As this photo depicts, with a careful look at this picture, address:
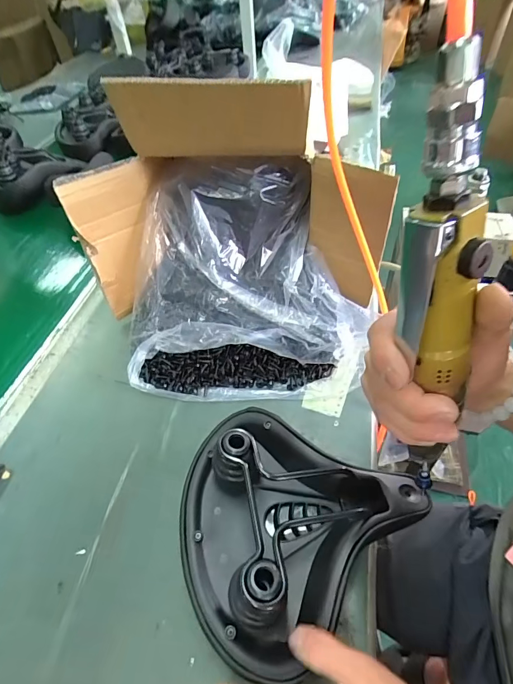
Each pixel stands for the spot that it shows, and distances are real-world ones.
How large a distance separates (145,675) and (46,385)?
0.403 metres

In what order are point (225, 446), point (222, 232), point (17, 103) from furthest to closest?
point (17, 103) > point (222, 232) > point (225, 446)

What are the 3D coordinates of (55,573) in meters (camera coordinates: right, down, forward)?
(-0.220, 0.253, 0.415)

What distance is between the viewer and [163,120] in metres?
0.450

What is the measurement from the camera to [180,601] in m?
0.396

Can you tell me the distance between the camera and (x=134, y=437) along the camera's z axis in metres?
0.519

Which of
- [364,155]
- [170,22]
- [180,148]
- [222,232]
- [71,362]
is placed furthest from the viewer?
[170,22]

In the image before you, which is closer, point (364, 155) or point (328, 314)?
point (328, 314)

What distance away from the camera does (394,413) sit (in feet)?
0.775

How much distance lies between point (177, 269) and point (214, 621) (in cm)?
45.6

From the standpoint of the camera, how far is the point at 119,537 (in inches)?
17.33

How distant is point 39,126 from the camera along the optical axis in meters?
1.441

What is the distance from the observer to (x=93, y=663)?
362 millimetres

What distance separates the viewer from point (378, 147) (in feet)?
3.476

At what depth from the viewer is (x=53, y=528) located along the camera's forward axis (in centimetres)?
44.8

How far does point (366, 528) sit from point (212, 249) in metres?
0.403

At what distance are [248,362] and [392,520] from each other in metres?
0.287

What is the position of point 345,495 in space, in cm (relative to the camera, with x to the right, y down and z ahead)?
(9.4, 16.4, 40.5)

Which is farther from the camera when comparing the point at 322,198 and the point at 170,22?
the point at 170,22

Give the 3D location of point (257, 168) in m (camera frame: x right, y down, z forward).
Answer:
(0.002, -0.241, 0.528)

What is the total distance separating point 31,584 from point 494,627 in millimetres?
502

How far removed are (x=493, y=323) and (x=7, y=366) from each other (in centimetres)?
143.6

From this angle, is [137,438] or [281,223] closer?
[137,438]
